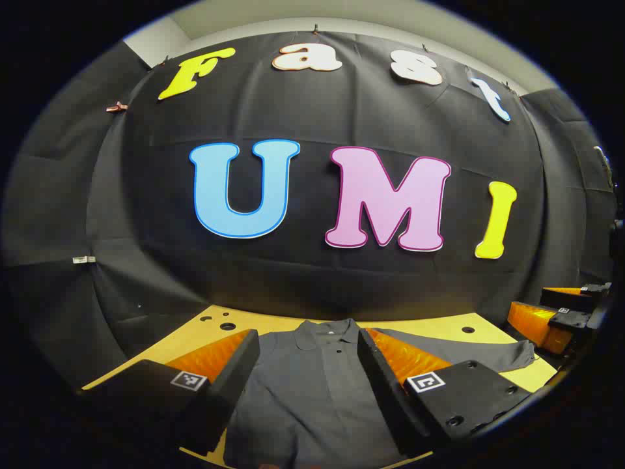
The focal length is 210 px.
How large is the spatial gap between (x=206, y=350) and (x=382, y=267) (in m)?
0.547

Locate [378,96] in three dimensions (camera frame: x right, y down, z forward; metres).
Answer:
(0.196, -0.463, 0.466)

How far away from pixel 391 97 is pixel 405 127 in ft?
0.406

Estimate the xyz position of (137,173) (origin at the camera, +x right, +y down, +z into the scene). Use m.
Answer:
(-0.637, -0.260, 0.532)

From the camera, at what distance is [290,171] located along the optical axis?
1.730 ft

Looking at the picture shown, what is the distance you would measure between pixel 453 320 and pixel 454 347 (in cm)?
20.1

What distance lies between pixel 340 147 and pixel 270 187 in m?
0.221

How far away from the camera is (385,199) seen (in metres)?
0.519

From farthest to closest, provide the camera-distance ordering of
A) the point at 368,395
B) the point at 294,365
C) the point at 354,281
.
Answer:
1. the point at 354,281
2. the point at 294,365
3. the point at 368,395

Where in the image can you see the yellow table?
(480, 329)

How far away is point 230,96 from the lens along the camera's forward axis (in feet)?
1.582

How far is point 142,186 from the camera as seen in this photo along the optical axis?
543 mm

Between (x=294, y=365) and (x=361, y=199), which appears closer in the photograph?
(x=294, y=365)

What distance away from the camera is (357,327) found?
586 millimetres

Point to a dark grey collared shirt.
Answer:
[310,404]

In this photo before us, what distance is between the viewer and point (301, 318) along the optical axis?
2.156 ft

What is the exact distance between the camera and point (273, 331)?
0.562 m

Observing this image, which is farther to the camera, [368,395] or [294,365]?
[294,365]

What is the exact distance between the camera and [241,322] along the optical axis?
0.600 m
